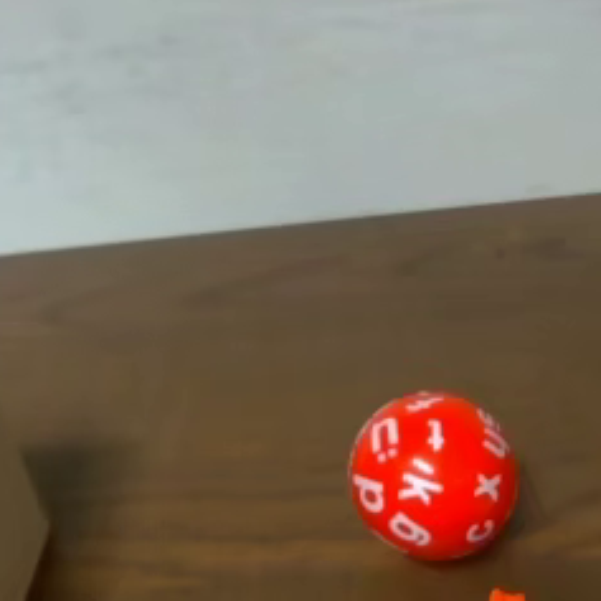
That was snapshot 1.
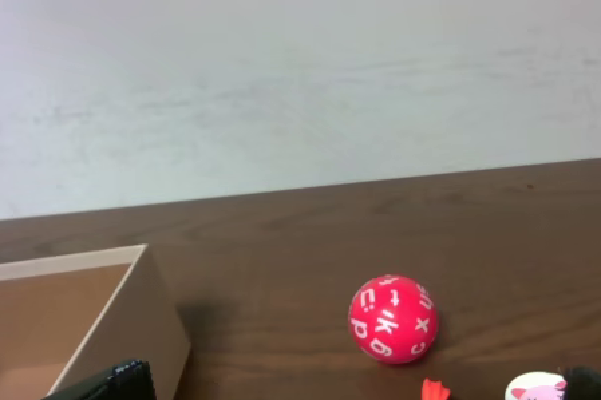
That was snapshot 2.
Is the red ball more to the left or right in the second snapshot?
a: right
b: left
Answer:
a
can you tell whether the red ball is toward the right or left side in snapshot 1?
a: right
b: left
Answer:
a
